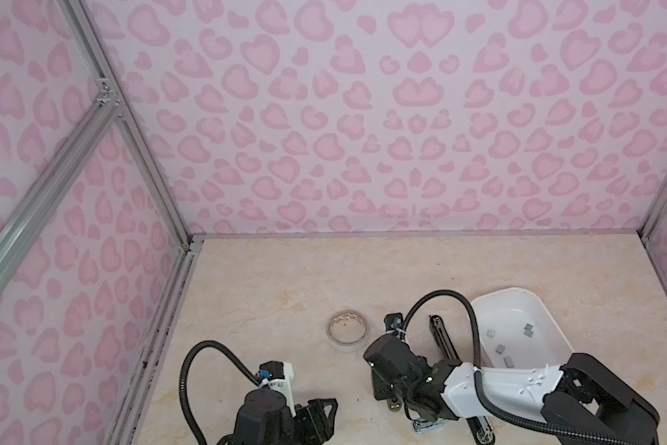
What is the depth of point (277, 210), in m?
1.216
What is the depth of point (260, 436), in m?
0.638
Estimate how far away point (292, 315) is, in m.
1.089
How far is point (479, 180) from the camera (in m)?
1.146
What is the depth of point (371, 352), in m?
0.751
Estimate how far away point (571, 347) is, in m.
0.947
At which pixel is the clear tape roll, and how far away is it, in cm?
(346, 327), 105.6 cm
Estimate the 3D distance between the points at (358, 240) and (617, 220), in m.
0.669
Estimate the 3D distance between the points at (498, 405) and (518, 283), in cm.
57.5
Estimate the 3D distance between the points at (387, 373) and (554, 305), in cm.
51.9
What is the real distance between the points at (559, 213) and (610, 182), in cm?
13.7
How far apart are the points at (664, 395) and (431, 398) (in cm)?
54.9
